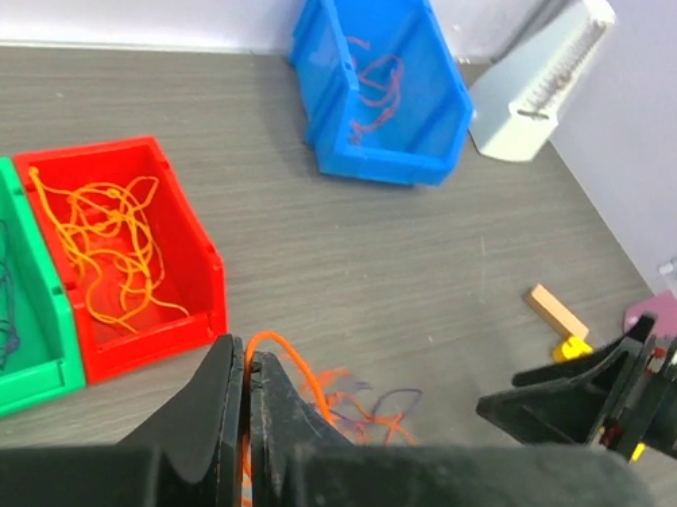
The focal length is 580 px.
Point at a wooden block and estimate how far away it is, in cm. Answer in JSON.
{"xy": [542, 302], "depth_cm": 65.4}
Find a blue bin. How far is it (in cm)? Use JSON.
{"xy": [387, 104], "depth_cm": 73.2}
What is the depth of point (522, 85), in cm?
72.3
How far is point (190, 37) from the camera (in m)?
0.704
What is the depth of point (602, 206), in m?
0.812
